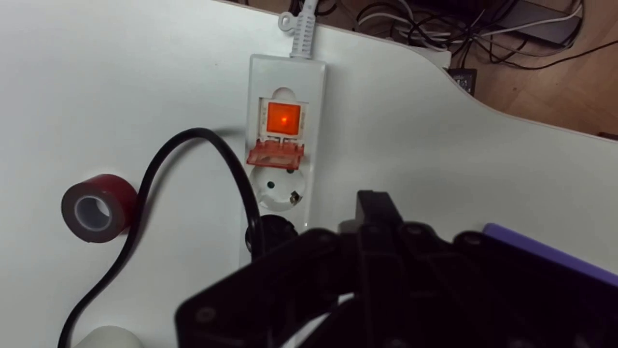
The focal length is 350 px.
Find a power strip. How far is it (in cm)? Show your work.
Pixel: (313, 125)
Endpoints: (275, 214), (288, 58)
Span in pixels = √((288 − 275)² + (214 − 58)²) = 157 px
Physical span ≈ 10.6 cm
Depth = focal length × physical span / span in pixels = 350 × 10.6 / 157 = 23.6 cm
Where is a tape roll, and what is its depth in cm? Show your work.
Pixel: (118, 195)
Endpoints: (89, 178), (113, 238)
Span in pixels = √((113 − 89)² + (238 − 178)²) = 65 px
Physical span ≈ 5.0 cm
Depth = focal length × physical span / span in pixels = 350 × 5.0 / 65 = 26.9 cm
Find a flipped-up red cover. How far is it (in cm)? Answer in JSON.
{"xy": [274, 156], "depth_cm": 22.4}
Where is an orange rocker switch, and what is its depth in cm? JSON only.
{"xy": [284, 118], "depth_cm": 23.1}
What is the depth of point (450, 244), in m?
0.12
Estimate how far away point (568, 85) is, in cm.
95.1
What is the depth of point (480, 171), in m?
0.27
